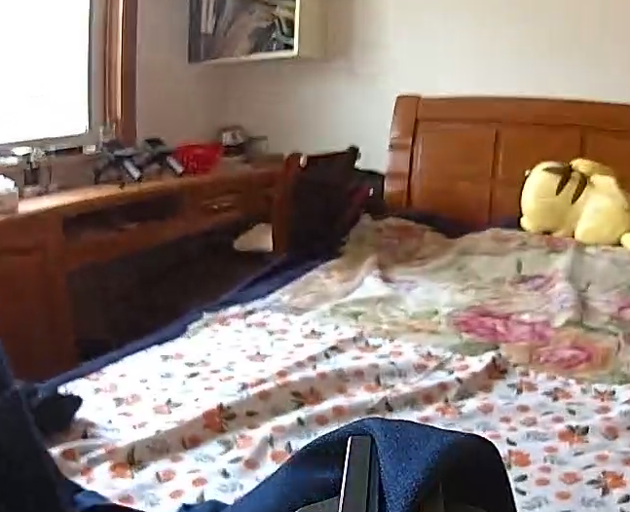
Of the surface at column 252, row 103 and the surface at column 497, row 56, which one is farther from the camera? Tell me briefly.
The surface at column 252, row 103, I'd say.
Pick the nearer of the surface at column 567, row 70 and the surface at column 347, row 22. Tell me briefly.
Going with the surface at column 567, row 70.
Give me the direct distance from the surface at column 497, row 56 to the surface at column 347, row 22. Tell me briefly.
~64 centimeters
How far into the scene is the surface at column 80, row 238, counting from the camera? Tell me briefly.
Around 165 centimeters.
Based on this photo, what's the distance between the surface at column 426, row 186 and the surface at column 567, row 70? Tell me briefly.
approx 70 centimeters
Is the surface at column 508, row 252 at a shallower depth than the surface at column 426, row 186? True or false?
true
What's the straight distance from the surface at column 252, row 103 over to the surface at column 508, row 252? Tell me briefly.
Estimated: 139 centimeters.
